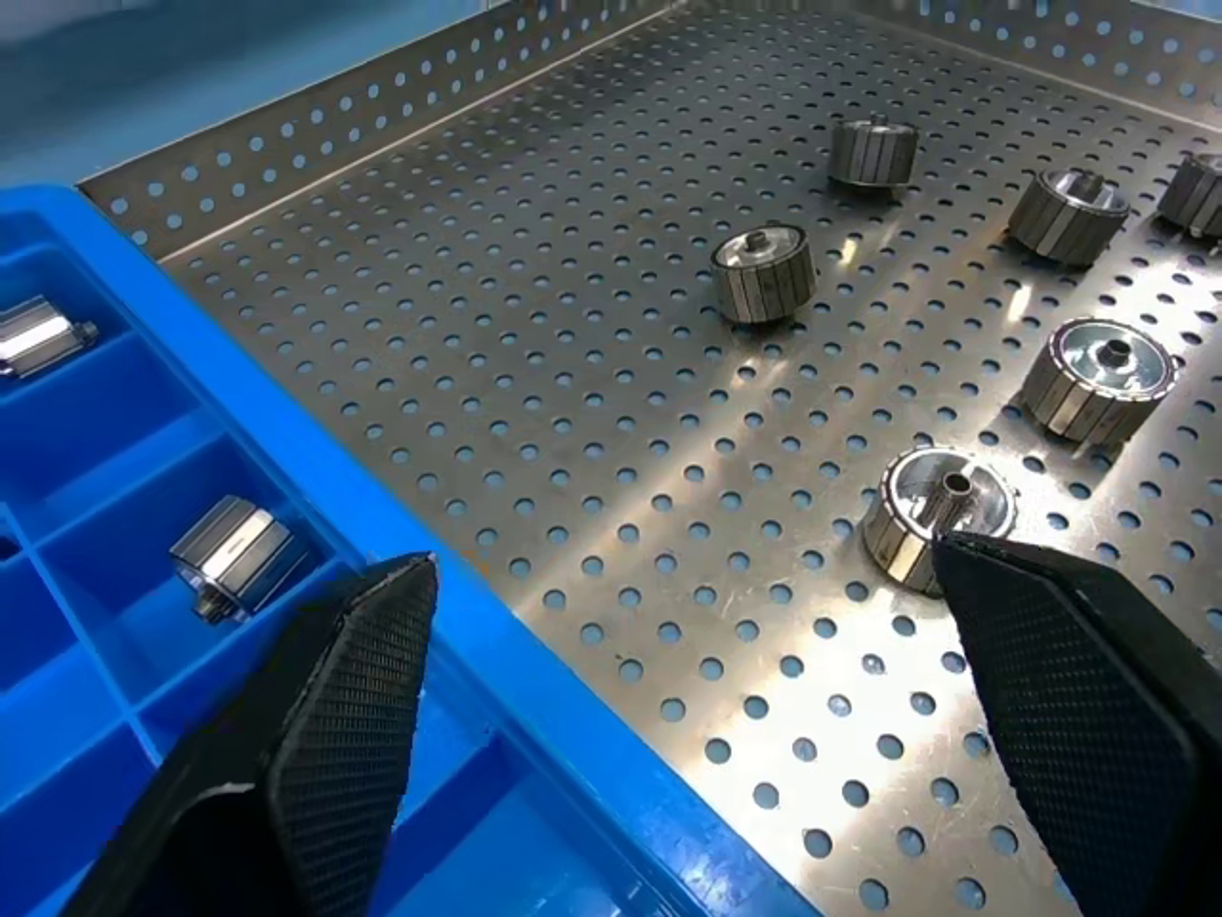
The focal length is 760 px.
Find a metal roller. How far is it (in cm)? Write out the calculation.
Pixel: (1100, 373)
Opposite edges: (1063, 434), (1133, 329)
Apparent span = √((1133 - 1063)² + (434 - 329)²) = 126 px
True span ≈ 4.1 cm
Depth = focal length · true span / apparent span = 760 · 4.1 / 126 = 24.7 cm
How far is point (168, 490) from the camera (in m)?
0.21
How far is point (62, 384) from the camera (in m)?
0.23
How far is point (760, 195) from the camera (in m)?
0.34
